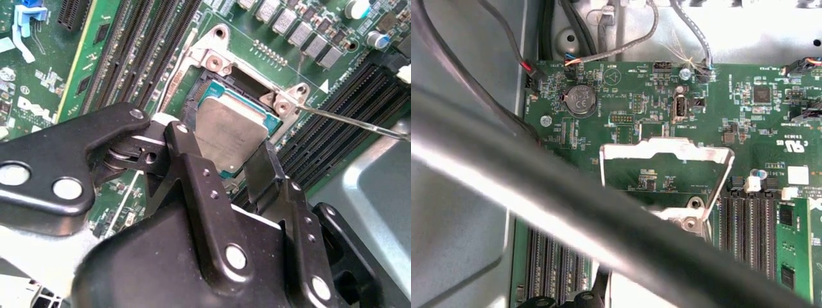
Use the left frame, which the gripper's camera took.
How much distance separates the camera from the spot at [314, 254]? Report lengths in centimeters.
Around 7.9 centimeters.

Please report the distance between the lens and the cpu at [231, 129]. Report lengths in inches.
Around 5.8 inches.

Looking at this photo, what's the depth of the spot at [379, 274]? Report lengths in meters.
About 0.090 meters from the camera.

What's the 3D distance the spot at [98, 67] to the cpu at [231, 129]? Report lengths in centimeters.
I'd say 8.1 centimeters.

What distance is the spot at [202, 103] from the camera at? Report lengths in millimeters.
Maybe 141 millimeters.

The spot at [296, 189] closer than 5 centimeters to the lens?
nope

